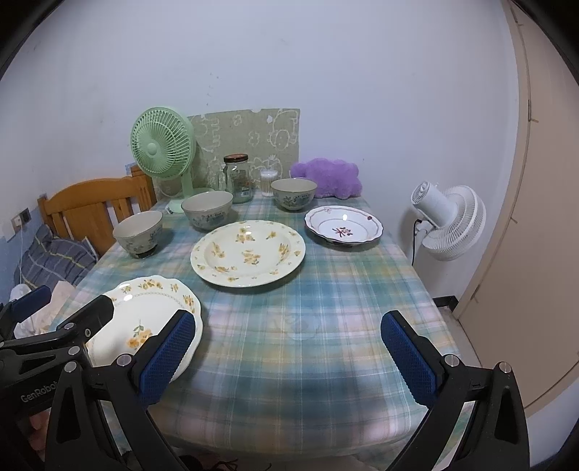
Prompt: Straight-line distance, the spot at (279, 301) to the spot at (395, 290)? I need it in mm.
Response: Approximately 197 mm.

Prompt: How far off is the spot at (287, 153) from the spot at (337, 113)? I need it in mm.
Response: Approximately 217 mm.

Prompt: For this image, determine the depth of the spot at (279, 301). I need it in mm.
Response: Approximately 331 mm.

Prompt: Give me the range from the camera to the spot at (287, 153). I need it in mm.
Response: Approximately 698 mm.

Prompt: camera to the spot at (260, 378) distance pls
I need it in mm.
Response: Approximately 226 mm.

